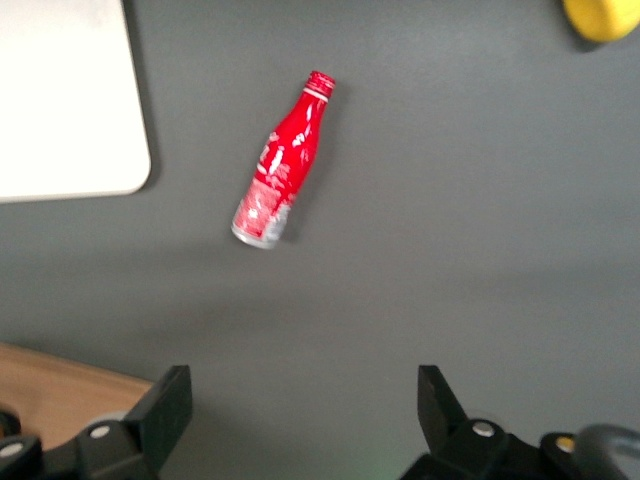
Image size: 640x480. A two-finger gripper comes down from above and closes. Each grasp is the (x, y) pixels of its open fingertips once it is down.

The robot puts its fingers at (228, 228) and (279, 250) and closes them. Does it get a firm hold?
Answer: No

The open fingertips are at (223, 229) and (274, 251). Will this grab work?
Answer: No

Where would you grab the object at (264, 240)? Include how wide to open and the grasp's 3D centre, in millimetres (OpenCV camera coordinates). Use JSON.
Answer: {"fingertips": [[256, 145], [318, 174]], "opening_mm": 71, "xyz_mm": [-39, -84, 404]}

